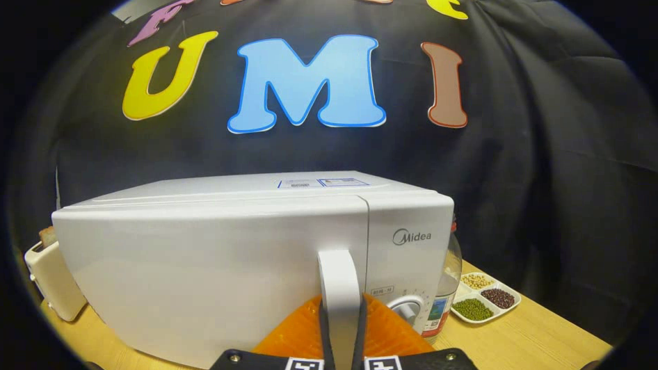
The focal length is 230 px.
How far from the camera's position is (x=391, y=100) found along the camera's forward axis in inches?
18.92

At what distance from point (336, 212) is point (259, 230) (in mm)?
52

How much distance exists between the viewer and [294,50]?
0.451m

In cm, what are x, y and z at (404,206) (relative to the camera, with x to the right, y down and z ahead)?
(5.2, 1.7, 15.0)

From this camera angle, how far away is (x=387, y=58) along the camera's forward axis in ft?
1.549

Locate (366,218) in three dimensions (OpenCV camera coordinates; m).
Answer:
(0.024, 0.025, 0.146)

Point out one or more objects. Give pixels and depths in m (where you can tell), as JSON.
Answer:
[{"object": "white microwave", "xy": [226, 263], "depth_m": 0.137}, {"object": "toaster", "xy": [53, 279]}, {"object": "table", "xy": [539, 354]}, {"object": "divided bean tray", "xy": [487, 298], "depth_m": 0.282}, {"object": "door handle", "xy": [339, 291]}, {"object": "bottle", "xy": [448, 284], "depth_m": 0.194}]

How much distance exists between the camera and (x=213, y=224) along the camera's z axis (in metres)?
0.135

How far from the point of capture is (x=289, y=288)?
0.145 meters

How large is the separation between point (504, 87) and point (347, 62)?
0.518 m

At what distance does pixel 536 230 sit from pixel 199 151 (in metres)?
0.956

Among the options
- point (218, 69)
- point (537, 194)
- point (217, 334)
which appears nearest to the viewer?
point (217, 334)

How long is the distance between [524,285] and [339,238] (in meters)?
0.734

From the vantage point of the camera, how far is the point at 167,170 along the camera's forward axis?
44.9 cm

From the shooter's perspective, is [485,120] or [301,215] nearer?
[301,215]

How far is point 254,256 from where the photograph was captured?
0.140 meters

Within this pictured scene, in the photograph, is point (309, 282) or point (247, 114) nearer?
point (309, 282)

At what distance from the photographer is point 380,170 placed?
0.499 meters
